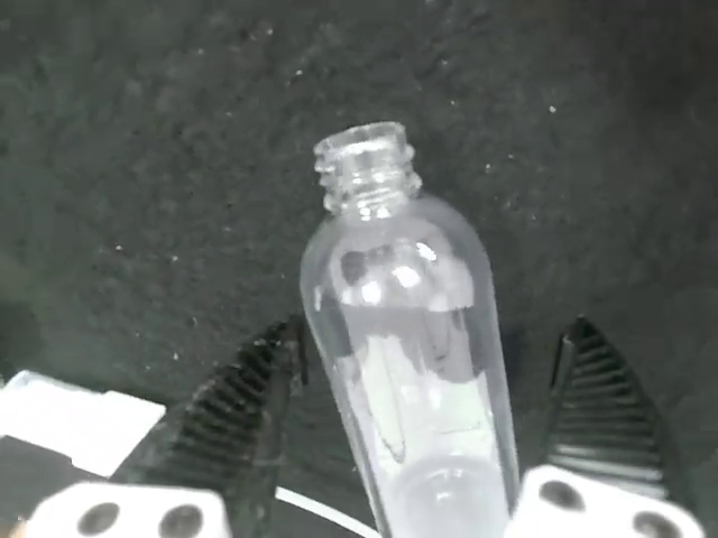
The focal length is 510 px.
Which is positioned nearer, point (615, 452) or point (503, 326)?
point (615, 452)

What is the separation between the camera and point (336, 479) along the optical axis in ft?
0.552

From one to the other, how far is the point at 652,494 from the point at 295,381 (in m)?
0.072

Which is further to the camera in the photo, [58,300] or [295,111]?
[58,300]

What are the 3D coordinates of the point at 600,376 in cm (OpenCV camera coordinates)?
(4.8, 2.2, 9.9)

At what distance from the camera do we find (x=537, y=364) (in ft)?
0.483

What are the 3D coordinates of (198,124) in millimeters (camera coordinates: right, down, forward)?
(-36, -32, 119)

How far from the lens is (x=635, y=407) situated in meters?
0.091

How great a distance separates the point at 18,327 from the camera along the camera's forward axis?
144 mm

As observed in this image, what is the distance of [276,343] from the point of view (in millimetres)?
115

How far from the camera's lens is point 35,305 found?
0.141 metres

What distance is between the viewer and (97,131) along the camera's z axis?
0.395 ft

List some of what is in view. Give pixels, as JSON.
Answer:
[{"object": "clear uncapped bottle", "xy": [410, 349]}]

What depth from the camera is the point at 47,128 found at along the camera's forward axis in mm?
120

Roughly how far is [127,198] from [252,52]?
4.8cm

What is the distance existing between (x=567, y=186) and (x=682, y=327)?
0.056 metres

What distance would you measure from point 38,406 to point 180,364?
0.129ft

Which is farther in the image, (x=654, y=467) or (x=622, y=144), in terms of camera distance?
(x=622, y=144)
